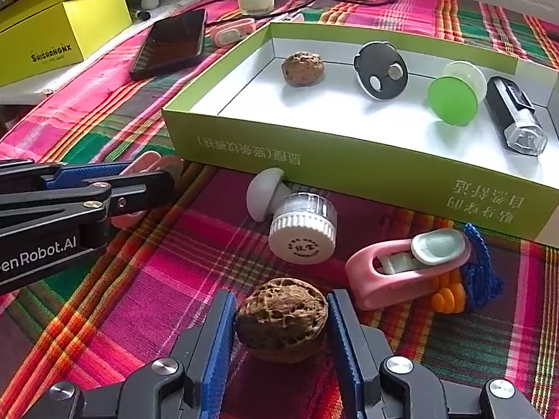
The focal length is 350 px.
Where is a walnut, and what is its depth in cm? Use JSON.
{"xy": [282, 326], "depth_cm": 10.3}
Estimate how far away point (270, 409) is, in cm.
10.9
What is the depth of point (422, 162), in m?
0.13
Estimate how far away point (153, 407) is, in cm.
6.3
